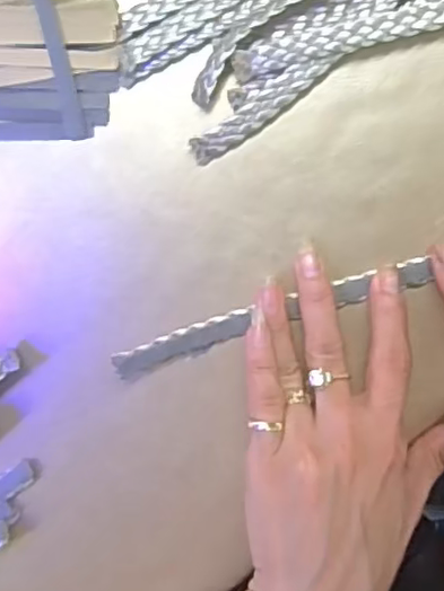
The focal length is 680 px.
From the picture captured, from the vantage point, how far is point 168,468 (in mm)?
351

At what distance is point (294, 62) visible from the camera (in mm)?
300

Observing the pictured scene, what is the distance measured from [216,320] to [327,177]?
0.085 metres

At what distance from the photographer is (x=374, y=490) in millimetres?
302

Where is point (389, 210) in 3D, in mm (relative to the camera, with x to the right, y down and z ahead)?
(76, -41, 319)

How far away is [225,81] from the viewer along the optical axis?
0.308 meters

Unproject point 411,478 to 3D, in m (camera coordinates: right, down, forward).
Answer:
(0.086, 0.083, 0.334)

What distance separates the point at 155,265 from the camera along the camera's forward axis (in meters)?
0.327

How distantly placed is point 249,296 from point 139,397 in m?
0.075

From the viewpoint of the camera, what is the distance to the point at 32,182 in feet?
1.049

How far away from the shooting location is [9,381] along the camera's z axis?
331 mm

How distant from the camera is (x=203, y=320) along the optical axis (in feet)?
1.081

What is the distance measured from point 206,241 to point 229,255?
1.3 cm

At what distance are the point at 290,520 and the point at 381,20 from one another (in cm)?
21.8

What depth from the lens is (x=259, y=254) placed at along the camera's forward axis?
12.79 inches

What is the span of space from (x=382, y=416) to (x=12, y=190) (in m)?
0.200

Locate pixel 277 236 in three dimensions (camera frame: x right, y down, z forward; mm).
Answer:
(25, -29, 324)

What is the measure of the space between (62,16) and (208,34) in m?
0.068
